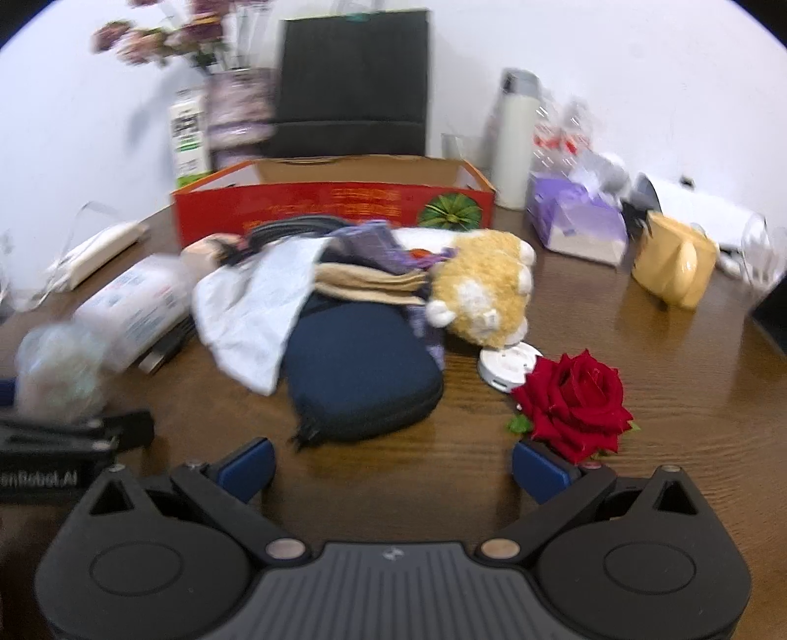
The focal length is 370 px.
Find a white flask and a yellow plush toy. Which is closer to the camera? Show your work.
White flask: pixel (514, 143), depth ≈ 46.7 cm
Yellow plush toy: pixel (485, 291), depth ≈ 18.5 cm
Comparison: 18.5 < 46.7
Answer: yellow plush toy
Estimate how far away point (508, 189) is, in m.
0.513
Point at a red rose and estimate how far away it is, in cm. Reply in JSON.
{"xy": [576, 401], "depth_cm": 14.4}
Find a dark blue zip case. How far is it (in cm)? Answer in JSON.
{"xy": [362, 369], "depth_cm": 16.0}
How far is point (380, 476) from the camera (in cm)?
15.0
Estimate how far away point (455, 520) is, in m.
0.133
